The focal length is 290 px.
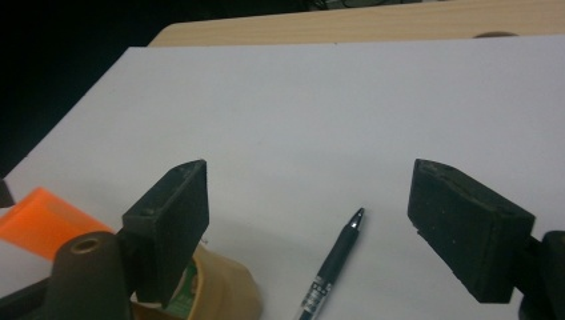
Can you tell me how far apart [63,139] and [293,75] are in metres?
0.35

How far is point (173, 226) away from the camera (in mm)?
73

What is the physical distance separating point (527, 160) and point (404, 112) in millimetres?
87

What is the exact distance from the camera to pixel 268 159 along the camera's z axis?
26.1cm

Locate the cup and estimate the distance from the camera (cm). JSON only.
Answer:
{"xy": [223, 292], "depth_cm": 14.6}

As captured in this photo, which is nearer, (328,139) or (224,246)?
(224,246)

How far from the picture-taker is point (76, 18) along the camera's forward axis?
1109mm

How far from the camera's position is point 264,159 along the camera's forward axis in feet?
0.86

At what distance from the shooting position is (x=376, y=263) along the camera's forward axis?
182 mm

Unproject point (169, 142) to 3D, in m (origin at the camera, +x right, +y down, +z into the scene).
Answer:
(-0.126, -0.020, 0.326)

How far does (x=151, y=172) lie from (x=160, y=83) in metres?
0.16

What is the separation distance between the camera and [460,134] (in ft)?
0.69

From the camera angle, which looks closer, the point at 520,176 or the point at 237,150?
the point at 520,176

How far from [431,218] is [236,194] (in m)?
0.18

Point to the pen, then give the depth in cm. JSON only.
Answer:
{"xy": [332, 263], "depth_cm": 18.2}

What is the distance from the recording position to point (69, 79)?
109.3cm

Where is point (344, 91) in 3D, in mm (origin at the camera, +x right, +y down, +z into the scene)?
(59, -64, 274)

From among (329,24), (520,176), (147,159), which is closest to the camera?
(520,176)

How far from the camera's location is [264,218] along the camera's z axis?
0.750 ft
